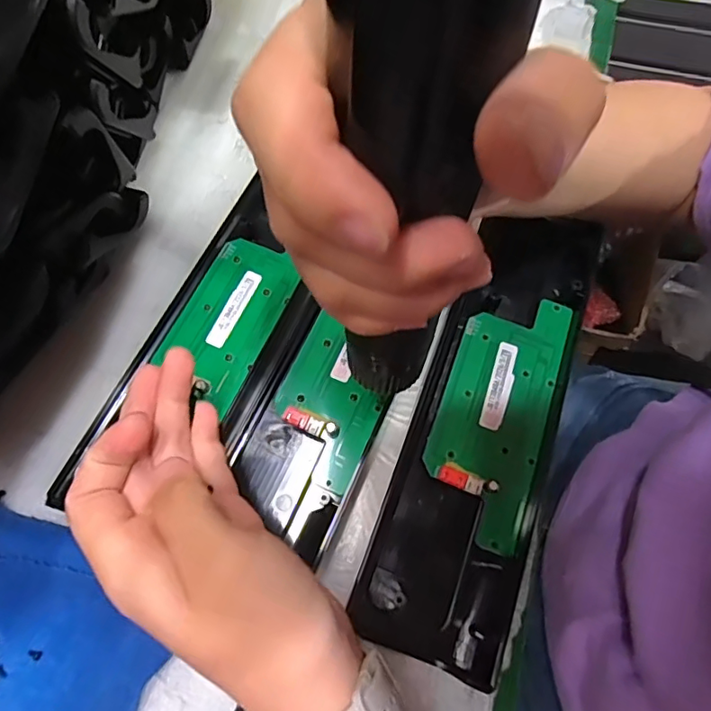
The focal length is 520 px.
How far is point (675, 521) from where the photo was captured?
0.930ft

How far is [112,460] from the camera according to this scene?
0.20 metres

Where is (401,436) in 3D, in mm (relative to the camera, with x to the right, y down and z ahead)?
(24, 42, 280)

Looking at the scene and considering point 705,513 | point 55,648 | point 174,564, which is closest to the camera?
point 174,564

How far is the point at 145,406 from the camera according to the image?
0.23 meters

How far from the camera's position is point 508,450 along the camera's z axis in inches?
10.58

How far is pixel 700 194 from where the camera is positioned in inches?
11.43

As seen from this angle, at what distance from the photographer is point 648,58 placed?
453mm

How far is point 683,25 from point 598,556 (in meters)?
0.42

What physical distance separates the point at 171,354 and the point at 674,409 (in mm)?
366

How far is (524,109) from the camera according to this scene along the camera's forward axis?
9.0 centimetres

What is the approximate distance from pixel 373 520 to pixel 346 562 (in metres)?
0.02

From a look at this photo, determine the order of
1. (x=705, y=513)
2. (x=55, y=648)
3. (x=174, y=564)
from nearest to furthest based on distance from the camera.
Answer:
(x=174, y=564) → (x=55, y=648) → (x=705, y=513)

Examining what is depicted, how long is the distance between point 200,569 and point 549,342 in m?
0.21

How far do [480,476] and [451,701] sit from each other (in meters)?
0.10

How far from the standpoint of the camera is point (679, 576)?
27.4 cm

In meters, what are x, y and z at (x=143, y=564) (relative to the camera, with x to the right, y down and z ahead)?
(-0.069, 0.067, 0.172)

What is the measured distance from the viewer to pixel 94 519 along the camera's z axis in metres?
0.19

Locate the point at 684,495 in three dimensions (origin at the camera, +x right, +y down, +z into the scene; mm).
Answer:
(172, 73, 282)

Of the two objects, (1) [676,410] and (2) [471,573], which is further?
(1) [676,410]

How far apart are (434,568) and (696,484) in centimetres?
14.4

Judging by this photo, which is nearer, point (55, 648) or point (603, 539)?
point (55, 648)

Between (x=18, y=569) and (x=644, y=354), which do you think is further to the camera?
(x=644, y=354)
